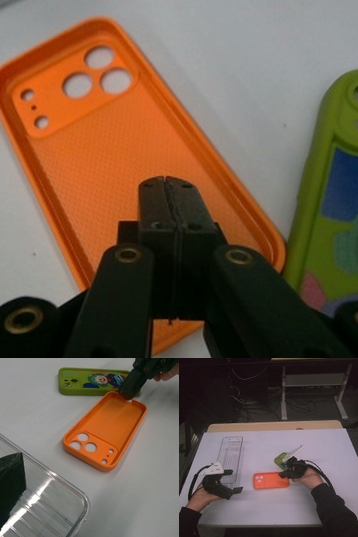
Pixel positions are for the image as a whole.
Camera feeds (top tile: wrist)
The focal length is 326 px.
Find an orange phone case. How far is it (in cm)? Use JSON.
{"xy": [115, 149], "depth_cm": 15.4}
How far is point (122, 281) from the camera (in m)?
0.060
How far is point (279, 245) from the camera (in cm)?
12.0
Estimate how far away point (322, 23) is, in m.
0.167
